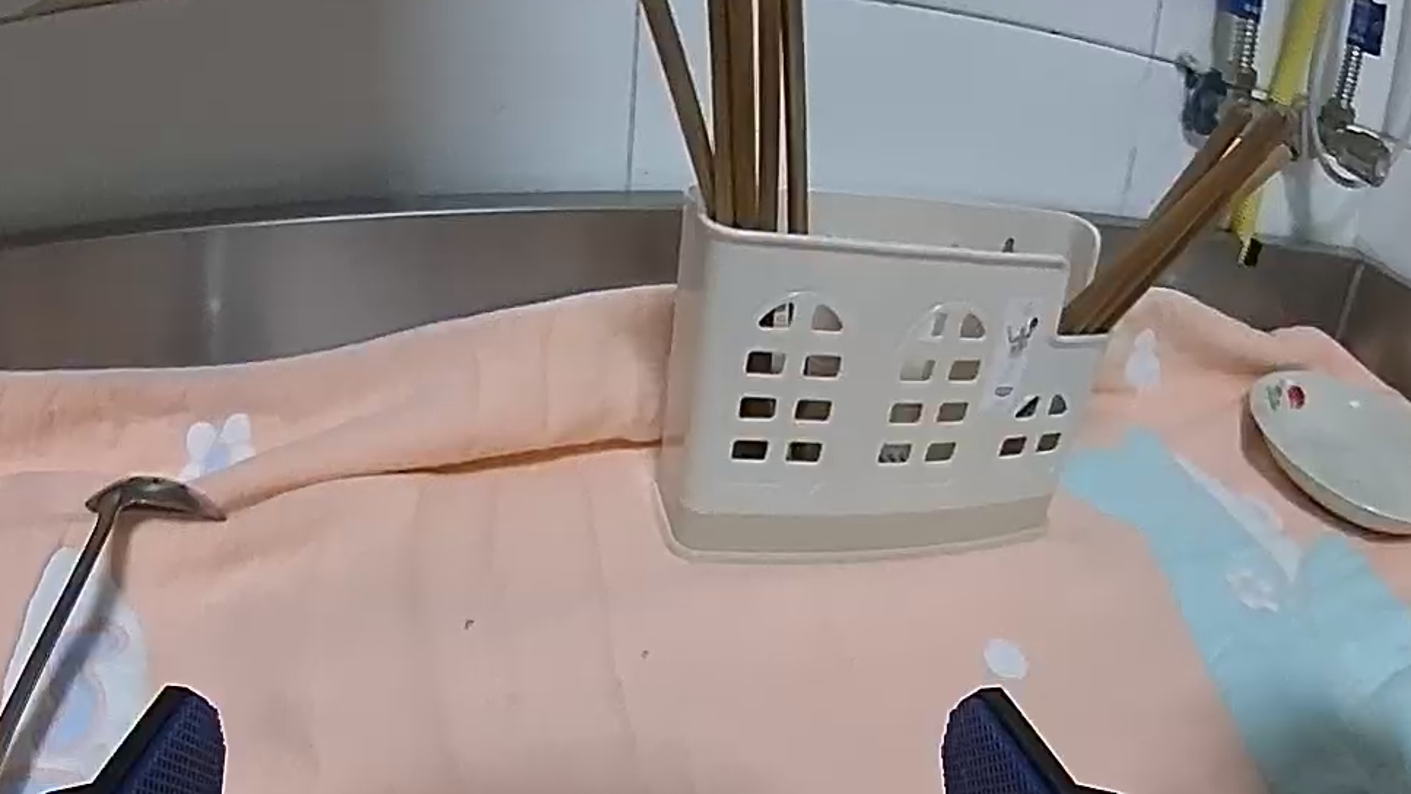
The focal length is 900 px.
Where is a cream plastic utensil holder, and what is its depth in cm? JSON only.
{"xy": [877, 386], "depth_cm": 33.3}
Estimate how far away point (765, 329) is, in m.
0.32
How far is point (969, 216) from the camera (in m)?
0.36
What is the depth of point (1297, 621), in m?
0.33
